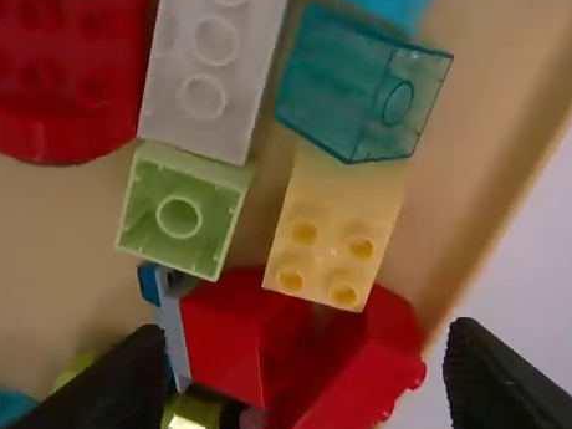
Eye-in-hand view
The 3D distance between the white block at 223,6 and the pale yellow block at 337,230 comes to 2.7 inches.
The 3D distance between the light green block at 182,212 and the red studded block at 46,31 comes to 2.3 inches.
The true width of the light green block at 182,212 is 1.3 inches.
